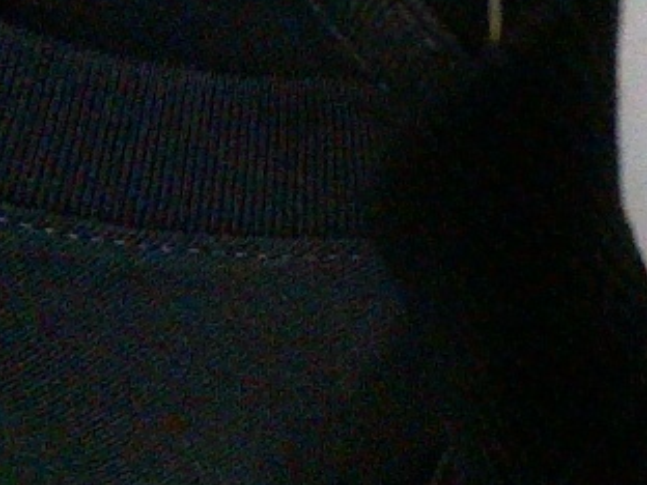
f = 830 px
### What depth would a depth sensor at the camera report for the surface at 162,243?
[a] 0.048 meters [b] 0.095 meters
[b] 0.095 meters

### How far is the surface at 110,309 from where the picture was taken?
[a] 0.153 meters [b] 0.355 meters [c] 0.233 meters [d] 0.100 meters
[d] 0.100 meters

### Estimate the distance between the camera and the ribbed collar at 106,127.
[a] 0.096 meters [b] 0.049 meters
[a] 0.096 meters

